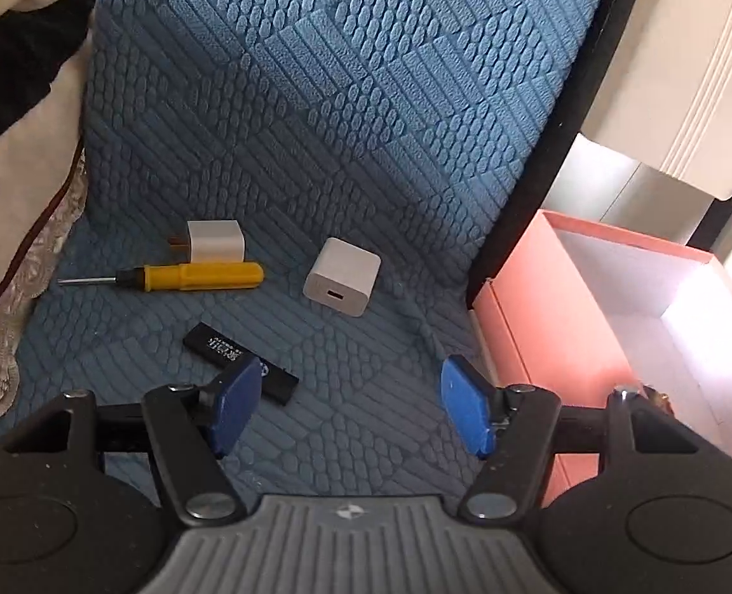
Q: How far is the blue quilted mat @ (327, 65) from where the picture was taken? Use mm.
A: Approximately 318 mm
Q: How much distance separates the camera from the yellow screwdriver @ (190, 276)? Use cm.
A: Approximately 34.5 cm
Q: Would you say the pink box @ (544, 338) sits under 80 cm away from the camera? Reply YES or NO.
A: YES
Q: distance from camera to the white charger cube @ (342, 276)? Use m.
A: Approximately 0.380 m
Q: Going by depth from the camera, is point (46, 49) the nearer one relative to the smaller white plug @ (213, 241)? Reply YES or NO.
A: YES
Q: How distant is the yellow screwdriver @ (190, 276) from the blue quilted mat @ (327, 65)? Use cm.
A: Approximately 18.6 cm
